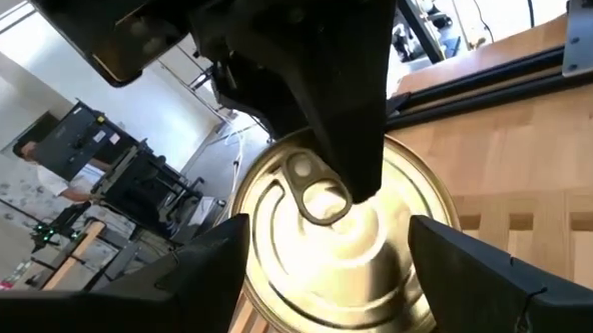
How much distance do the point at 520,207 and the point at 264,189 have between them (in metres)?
0.15

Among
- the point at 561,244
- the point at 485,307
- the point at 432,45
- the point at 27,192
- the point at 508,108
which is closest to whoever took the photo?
the point at 485,307

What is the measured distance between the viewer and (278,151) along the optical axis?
0.12 metres

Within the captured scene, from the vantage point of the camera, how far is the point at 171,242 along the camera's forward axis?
3142 millimetres

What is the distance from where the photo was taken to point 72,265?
2.37 meters

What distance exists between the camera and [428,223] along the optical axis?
0.09 m

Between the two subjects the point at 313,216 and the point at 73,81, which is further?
the point at 73,81

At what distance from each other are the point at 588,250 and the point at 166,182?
12.222 feet

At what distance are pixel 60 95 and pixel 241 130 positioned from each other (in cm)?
210.3

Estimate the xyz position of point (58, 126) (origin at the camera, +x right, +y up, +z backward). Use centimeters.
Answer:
(-184.9, 31.1, -253.6)

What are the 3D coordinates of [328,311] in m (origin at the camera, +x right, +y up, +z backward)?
(0.011, -0.052, -0.115)

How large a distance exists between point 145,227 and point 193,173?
1.44m

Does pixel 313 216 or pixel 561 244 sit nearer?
pixel 313 216

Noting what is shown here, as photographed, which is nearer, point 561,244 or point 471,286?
point 471,286

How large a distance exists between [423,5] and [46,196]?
4.24 meters

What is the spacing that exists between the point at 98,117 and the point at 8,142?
1.67 metres

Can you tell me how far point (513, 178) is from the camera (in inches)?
14.54

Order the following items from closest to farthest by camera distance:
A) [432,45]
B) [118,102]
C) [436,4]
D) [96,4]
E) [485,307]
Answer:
[485,307], [96,4], [432,45], [436,4], [118,102]

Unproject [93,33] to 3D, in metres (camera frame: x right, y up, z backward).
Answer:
(-0.071, 0.047, -0.114)

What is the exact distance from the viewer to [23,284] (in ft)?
8.05

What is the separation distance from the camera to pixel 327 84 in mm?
107

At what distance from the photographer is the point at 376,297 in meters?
0.12

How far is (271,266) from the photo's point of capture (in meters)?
0.12
